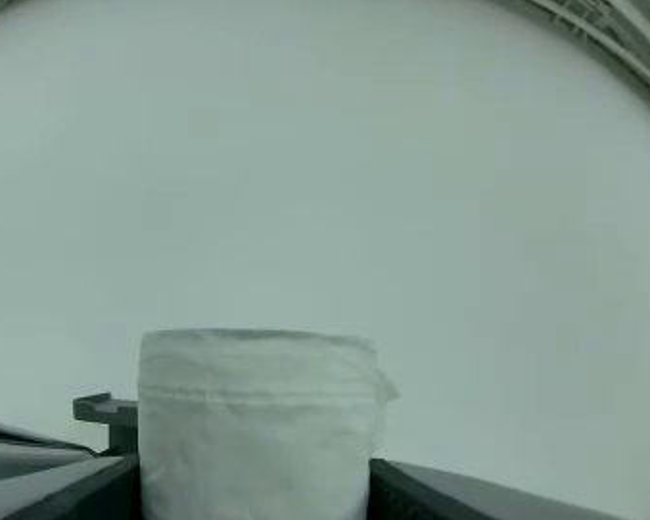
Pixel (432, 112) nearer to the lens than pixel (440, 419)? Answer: no
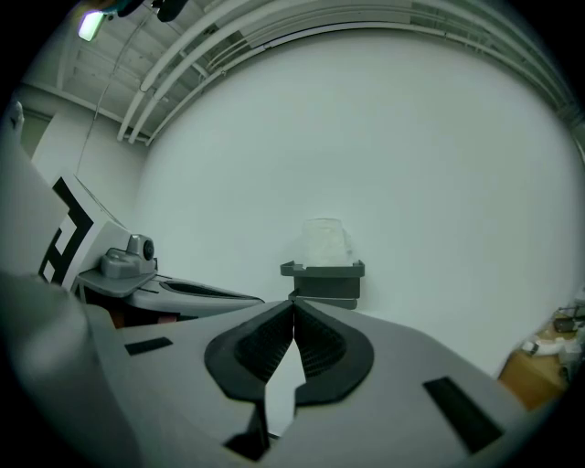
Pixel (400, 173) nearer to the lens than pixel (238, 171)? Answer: yes
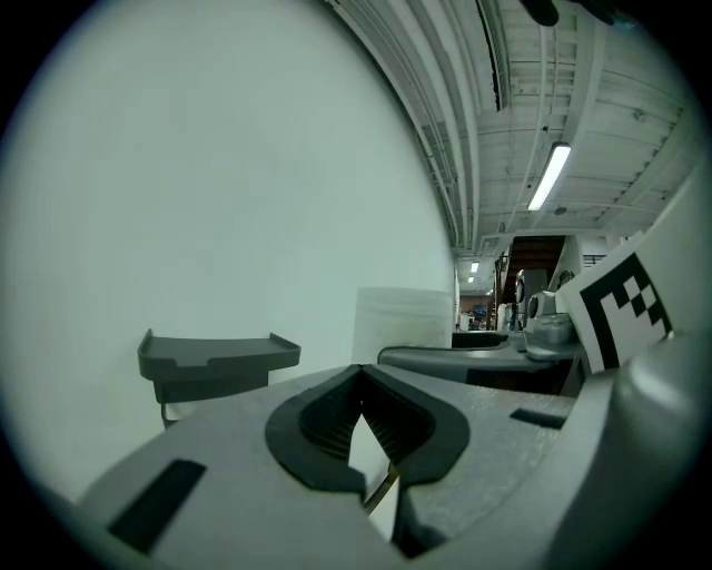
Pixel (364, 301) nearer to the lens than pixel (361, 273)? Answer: yes
